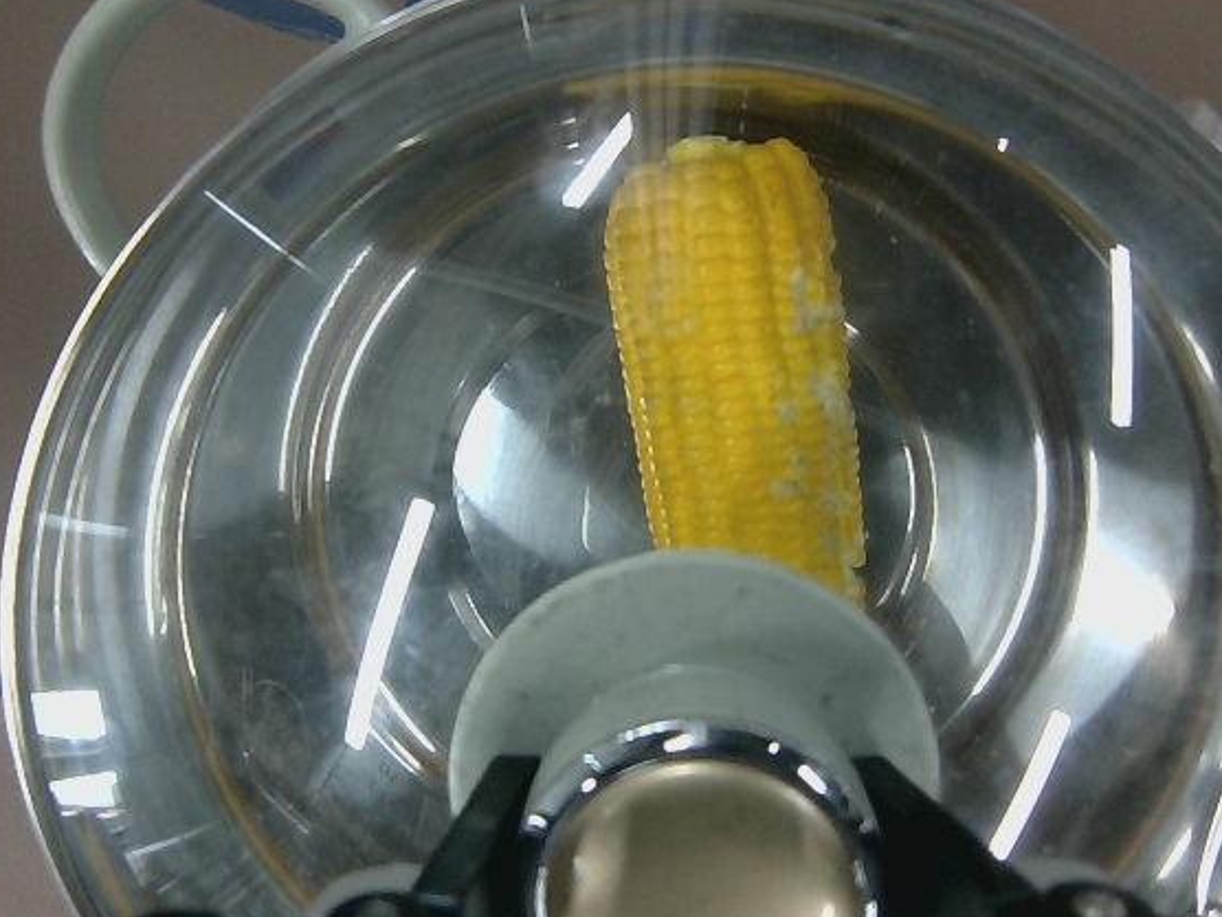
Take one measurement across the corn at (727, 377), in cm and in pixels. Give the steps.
True size ~ 4.9 cm
Opposite edges: (627, 391), (847, 361)
Size in the image = sqrt((847 - 627)**2 + (391 - 361)**2) = 222 px
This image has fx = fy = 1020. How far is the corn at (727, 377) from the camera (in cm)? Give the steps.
Distance from the camera = focal length * true size / size in the image = 1020 * 4.9 / 222 = 22.5 cm
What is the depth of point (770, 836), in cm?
11.5
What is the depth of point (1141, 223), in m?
0.18
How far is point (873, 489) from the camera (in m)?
0.28
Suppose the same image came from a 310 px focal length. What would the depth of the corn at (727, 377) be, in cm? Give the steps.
Distance from the camera = focal length * true size / size in the image = 310 * 4.9 / 222 = 6.8 cm
